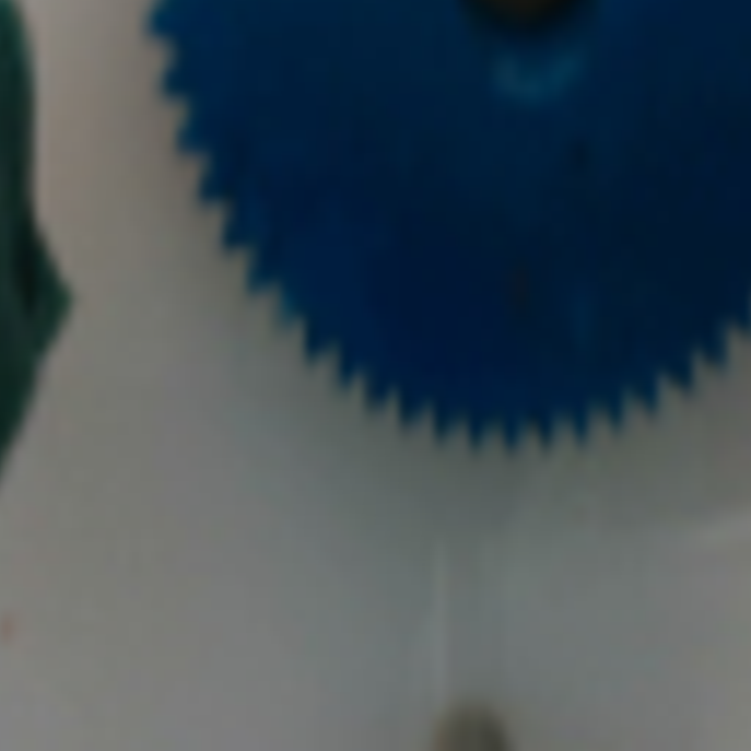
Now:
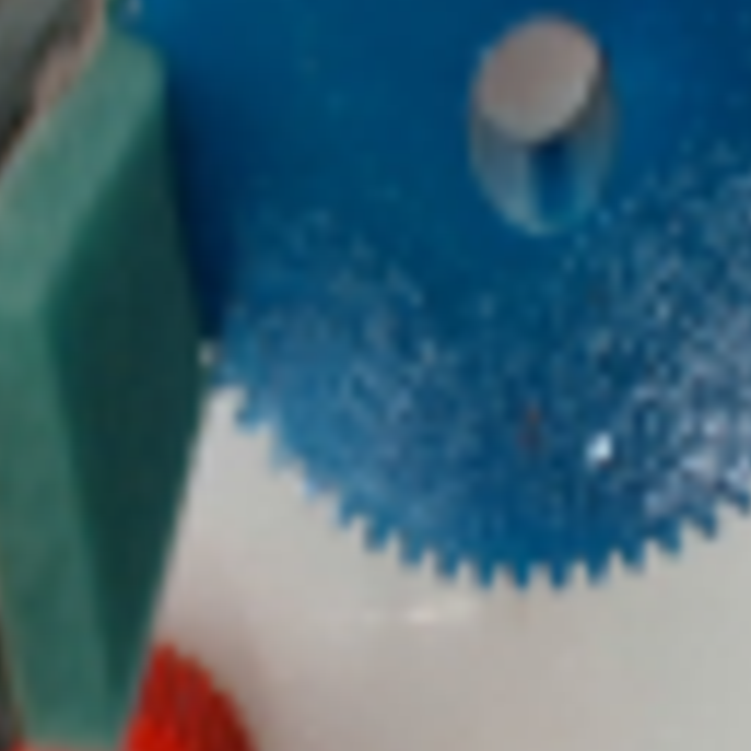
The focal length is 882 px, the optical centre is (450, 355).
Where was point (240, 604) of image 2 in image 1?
out of view
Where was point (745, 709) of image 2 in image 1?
out of view
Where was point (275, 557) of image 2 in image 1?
out of view
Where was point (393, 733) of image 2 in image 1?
out of view
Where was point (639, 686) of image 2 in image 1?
out of view
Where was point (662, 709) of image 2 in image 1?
out of view
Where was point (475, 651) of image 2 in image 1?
out of view
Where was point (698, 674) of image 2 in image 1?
out of view
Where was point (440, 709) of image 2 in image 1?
out of view
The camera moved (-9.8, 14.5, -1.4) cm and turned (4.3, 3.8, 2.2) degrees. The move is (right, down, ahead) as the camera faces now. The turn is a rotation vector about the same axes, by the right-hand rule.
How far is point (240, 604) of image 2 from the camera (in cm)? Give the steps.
In image 1: out of view, so can't triangulate
Depth by eye ≈ 25.8 cm
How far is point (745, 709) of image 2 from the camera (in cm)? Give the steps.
In image 1: out of view, so can't triangulate
Depth by eye ≈ 26.4 cm
